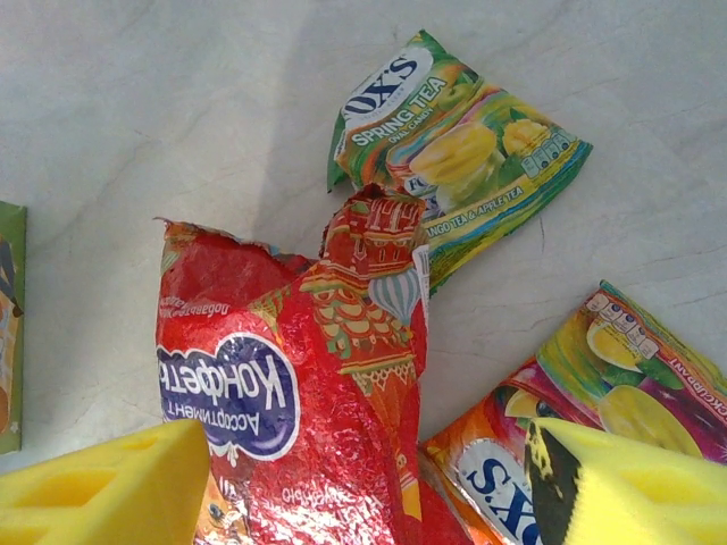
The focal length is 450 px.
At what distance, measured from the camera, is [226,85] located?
360mm

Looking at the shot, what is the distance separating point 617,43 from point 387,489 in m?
0.298

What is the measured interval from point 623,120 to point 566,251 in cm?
8.9

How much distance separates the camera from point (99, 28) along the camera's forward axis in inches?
16.17

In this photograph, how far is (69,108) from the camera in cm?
40.4

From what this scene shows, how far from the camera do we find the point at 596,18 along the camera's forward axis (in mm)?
288

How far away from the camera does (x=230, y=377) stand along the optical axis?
0.221 metres

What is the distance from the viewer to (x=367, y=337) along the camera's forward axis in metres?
0.189

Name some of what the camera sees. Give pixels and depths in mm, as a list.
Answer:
- large red packet (302,376): 191 mm
- orange packet (603,379): 228 mm
- green-yellow packet (456,153): 248 mm

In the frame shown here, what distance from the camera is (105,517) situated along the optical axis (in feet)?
0.195

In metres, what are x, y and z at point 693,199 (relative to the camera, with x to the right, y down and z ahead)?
(0.194, -0.043, 0.256)

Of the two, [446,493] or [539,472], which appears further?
[446,493]

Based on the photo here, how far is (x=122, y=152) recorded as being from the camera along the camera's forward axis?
378 mm

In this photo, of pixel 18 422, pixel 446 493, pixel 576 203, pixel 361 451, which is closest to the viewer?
pixel 361 451

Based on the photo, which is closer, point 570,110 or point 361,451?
point 361,451

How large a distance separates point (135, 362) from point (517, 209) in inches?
11.53

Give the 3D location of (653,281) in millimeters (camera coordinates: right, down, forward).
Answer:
(169, 4, 254)

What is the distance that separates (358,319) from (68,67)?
1.346ft
